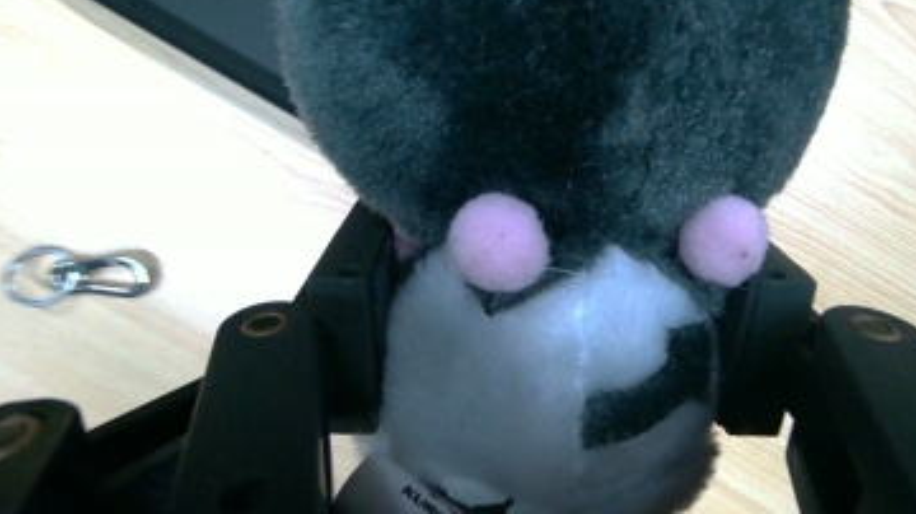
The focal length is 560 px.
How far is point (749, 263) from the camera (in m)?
0.072
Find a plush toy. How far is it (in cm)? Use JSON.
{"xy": [561, 62], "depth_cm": 6.1}
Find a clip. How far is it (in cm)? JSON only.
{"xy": [69, 278], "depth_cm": 27.8}
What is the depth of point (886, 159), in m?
0.287
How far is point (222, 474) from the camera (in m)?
0.048
